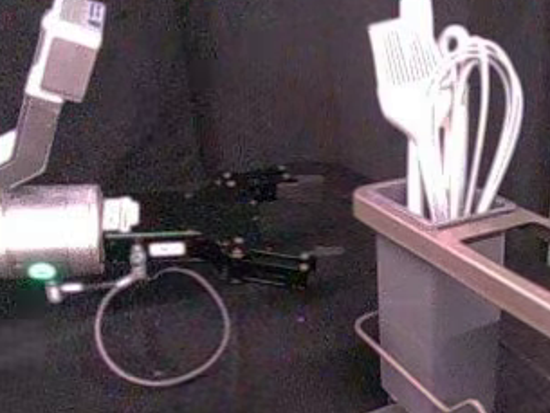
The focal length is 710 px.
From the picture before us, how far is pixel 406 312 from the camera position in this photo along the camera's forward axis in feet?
1.19

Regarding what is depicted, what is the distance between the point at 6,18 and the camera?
32.07 inches

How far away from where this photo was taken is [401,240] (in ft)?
1.09

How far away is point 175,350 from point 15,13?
0.46m

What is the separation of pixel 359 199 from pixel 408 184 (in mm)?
29

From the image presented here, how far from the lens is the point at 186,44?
0.88 meters

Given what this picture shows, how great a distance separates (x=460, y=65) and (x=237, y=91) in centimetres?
61.8

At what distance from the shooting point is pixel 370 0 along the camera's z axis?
924 millimetres

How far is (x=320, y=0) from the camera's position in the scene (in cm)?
90.9

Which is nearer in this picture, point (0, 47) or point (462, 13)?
point (0, 47)

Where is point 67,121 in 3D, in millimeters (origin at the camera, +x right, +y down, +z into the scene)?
(-233, -96, 865)

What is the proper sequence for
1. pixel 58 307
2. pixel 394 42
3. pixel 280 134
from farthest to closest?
pixel 280 134
pixel 58 307
pixel 394 42

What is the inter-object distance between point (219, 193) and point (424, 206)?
175 millimetres

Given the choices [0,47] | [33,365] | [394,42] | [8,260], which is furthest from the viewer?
[0,47]

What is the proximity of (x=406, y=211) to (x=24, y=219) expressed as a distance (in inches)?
9.31

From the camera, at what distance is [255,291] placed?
62.5 centimetres

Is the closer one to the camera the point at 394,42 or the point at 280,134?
the point at 394,42

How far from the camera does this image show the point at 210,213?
0.48 meters

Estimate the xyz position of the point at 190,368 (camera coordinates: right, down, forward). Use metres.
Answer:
(-0.059, 0.116, 0.520)

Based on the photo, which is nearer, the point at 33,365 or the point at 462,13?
the point at 33,365

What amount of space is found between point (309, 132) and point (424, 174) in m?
0.62

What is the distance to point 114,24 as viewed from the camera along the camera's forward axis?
84.5 centimetres

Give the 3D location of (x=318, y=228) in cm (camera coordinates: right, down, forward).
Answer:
(4.8, 2.3, 76.3)
